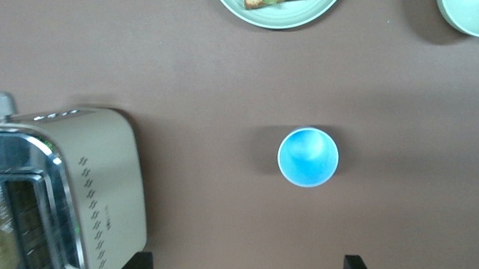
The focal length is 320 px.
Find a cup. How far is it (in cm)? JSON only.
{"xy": [308, 152], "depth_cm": 49.0}
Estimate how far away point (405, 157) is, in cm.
48.7
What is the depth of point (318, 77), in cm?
46.6
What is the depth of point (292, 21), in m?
0.433
